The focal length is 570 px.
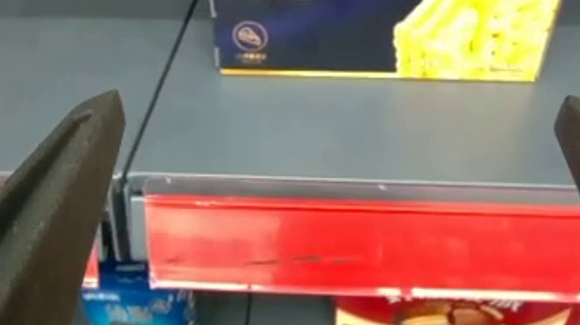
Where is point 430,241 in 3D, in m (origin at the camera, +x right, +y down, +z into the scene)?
(0.060, 0.033, 0.242)

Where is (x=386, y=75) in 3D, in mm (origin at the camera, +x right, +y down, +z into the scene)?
(52, -47, 301)

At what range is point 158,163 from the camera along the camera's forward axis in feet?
0.829

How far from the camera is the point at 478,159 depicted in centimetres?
25.3

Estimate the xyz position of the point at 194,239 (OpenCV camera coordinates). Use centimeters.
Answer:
(-4.1, 3.3, 24.9)

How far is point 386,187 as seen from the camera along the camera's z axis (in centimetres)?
24.0

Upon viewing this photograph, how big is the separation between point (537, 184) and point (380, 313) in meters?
0.427

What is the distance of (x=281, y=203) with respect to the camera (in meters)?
0.241

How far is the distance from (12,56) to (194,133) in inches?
5.07

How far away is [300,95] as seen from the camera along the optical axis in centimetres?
29.0

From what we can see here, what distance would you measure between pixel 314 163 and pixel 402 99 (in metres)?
0.067

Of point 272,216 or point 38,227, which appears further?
point 272,216

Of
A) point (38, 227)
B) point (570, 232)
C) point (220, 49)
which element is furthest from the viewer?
point (220, 49)

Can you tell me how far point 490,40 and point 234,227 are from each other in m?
0.159

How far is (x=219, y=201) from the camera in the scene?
24.2 centimetres

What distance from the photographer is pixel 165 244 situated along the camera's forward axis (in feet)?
0.821

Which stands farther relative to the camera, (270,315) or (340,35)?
(270,315)

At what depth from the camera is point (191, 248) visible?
0.250 meters

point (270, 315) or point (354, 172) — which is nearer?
point (354, 172)

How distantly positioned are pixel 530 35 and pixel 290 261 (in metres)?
0.164

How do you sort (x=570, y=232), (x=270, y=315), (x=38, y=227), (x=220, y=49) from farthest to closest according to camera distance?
(x=270, y=315) → (x=220, y=49) → (x=570, y=232) → (x=38, y=227)

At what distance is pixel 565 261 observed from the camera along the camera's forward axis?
0.240 m

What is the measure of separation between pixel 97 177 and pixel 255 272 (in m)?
0.153
